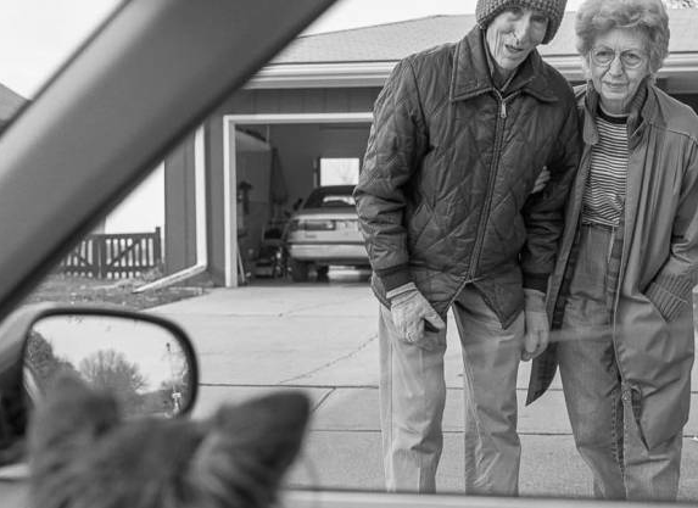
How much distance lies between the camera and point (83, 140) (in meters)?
1.22

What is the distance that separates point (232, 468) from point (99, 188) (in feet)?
1.67

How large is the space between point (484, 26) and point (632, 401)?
1191 mm

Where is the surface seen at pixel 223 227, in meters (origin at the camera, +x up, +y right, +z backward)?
(0.30, -1.42, -10.88)

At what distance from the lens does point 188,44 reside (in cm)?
122

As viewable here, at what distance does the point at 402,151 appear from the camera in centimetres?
279

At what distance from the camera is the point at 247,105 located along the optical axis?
2685mm

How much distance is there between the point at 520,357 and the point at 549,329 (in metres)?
0.13

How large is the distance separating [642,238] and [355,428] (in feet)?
3.38

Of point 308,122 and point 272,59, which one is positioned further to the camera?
point 308,122

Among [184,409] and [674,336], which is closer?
[184,409]

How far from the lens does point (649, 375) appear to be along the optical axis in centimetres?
274

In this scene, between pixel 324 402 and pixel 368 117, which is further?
pixel 368 117

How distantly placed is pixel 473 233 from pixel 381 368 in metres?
0.54

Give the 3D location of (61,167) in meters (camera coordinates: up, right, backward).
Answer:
(0.11, -0.36, -1.23)

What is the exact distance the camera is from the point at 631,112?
111 inches

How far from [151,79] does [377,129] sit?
171 centimetres

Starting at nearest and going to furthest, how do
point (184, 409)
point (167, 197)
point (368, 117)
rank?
1. point (184, 409)
2. point (167, 197)
3. point (368, 117)

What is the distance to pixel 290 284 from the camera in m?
9.78

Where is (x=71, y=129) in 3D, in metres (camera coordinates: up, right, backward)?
(0.16, -0.35, -1.22)

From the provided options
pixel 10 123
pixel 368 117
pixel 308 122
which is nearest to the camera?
pixel 10 123

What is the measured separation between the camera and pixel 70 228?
1249 millimetres

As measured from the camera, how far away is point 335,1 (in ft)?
4.24
